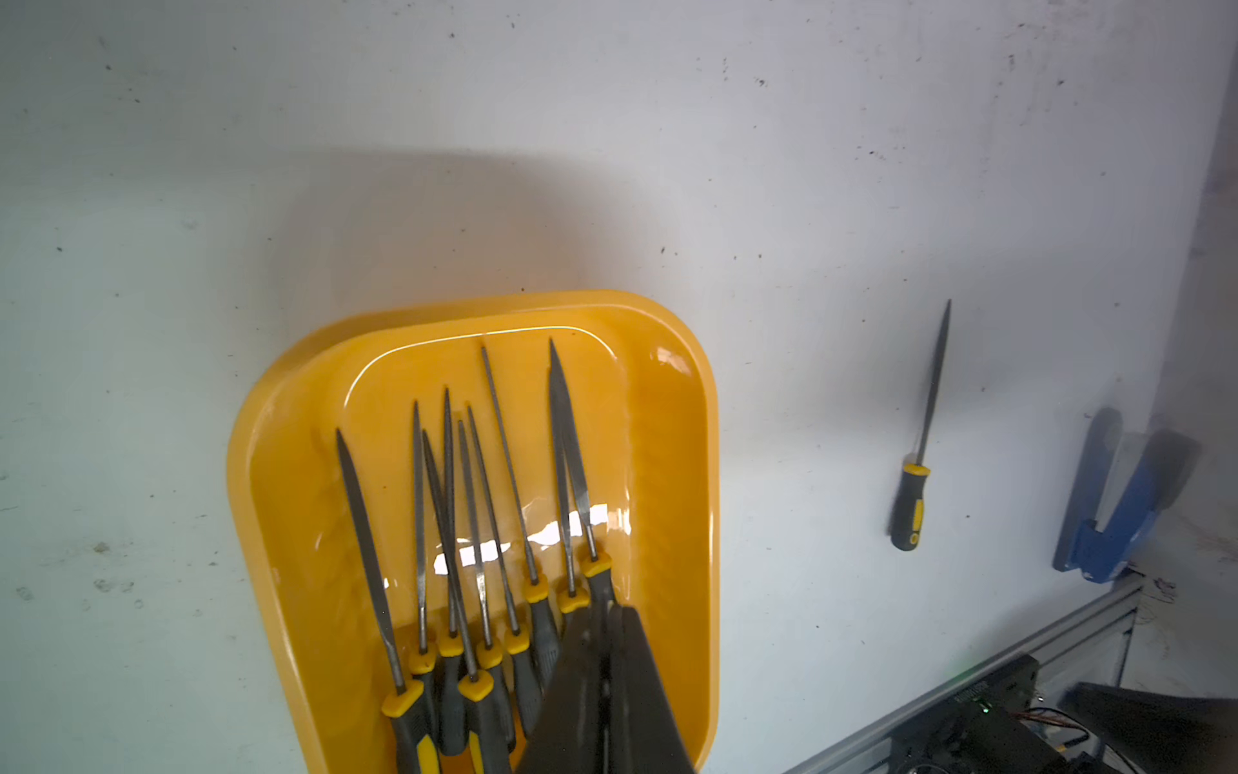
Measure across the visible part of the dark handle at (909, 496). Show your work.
Actual span ≈ 6.1 cm
Edges: (902, 549), (914, 464)
Span in pixels = √((914 - 902)² + (549 - 464)²) = 86 px
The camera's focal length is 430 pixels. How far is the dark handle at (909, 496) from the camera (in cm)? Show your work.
Depth = focal length · actual span / span in pixels = 430 · 6.1 / 86 = 30.5 cm
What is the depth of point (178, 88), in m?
0.15
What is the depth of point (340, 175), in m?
0.17
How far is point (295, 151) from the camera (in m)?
0.17
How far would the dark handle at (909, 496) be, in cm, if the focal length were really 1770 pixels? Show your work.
Depth = focal length · actual span / span in pixels = 1770 · 6.1 / 86 = 125.5 cm
